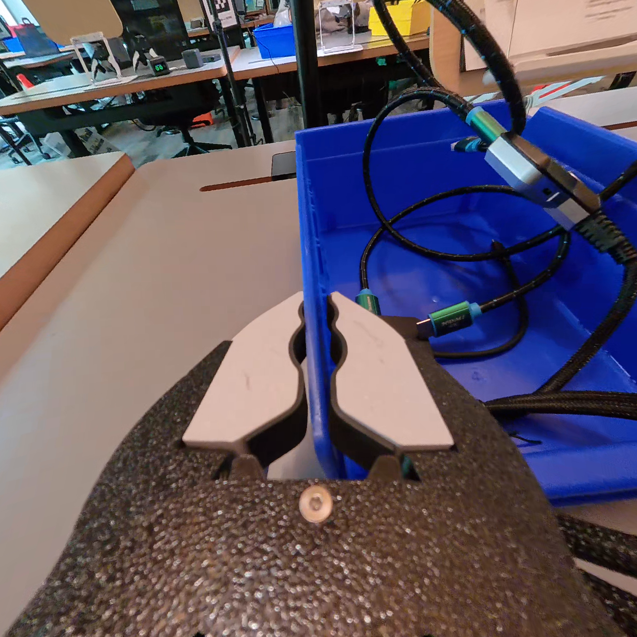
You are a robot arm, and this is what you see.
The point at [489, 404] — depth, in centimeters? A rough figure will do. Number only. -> 16
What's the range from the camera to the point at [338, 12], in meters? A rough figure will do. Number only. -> 1.34
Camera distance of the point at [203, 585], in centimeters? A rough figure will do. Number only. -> 4
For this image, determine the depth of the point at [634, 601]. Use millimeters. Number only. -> 75
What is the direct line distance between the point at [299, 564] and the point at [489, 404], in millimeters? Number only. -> 159
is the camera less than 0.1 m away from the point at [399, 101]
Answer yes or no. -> no
